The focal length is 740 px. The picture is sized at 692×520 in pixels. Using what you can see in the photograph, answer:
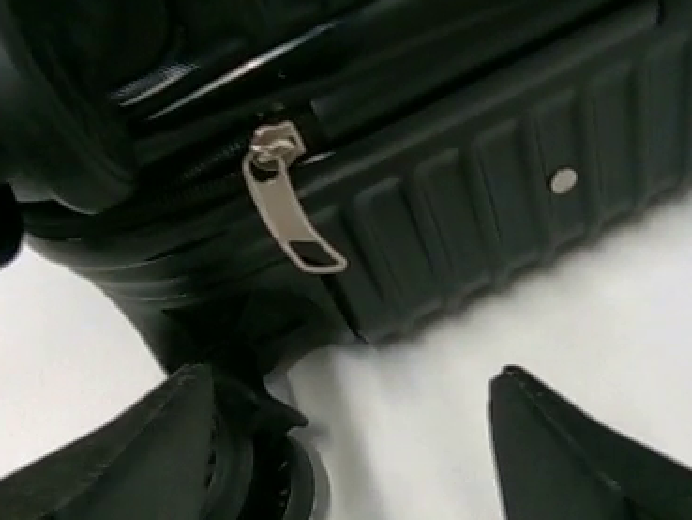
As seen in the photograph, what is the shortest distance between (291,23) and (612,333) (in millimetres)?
170

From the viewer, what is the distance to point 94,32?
0.17m

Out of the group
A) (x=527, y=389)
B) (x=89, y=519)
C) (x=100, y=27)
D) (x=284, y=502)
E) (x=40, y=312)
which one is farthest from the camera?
(x=40, y=312)

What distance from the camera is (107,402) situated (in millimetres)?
316

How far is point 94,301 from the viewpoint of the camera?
366 millimetres

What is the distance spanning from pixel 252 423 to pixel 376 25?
121 millimetres

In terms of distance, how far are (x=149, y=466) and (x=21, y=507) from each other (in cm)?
2.7

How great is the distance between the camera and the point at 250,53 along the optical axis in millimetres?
170

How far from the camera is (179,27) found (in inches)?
6.64

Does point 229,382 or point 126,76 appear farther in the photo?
point 229,382

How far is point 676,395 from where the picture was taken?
0.804 feet

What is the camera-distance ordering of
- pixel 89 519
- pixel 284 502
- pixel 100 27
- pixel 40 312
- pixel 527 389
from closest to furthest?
1. pixel 89 519
2. pixel 527 389
3. pixel 100 27
4. pixel 284 502
5. pixel 40 312

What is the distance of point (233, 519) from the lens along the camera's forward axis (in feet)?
0.70

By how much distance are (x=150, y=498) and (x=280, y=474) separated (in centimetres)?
12.7

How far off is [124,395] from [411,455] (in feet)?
0.43

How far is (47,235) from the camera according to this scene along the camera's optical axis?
0.19 meters

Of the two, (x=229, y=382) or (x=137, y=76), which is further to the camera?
(x=229, y=382)

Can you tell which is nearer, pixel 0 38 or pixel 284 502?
pixel 0 38

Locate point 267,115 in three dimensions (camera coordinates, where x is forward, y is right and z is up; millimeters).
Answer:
(179, -20, 35)

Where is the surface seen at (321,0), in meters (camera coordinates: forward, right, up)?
(0.167, -0.006, 0.059)

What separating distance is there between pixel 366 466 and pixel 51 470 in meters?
0.18

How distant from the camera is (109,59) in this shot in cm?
16.9

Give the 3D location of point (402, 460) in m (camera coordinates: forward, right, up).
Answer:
(0.260, 0.019, -0.072)
